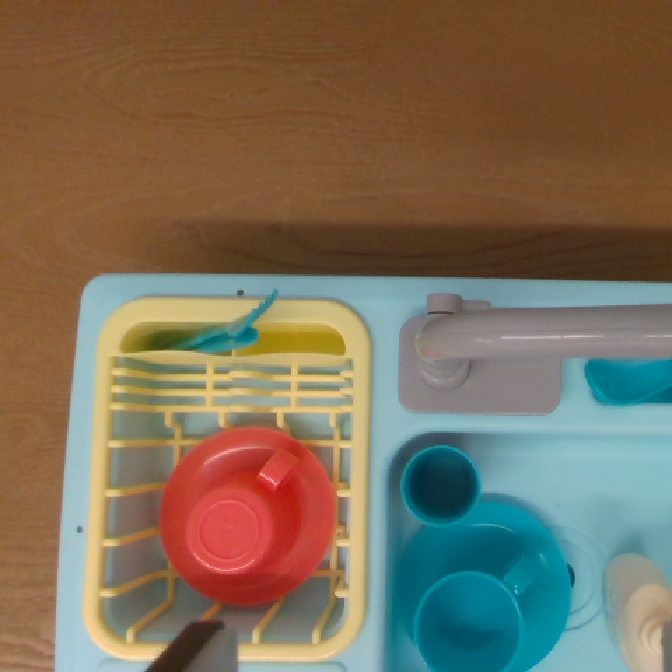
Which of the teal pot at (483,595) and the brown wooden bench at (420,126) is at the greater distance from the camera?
The brown wooden bench

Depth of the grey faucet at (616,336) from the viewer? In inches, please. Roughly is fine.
11 in

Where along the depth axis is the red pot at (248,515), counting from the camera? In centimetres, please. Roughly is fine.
45 cm

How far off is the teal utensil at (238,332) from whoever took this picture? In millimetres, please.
422 mm

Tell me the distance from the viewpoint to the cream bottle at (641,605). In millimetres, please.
414 mm

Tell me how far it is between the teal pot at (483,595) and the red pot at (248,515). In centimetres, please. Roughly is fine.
14 cm

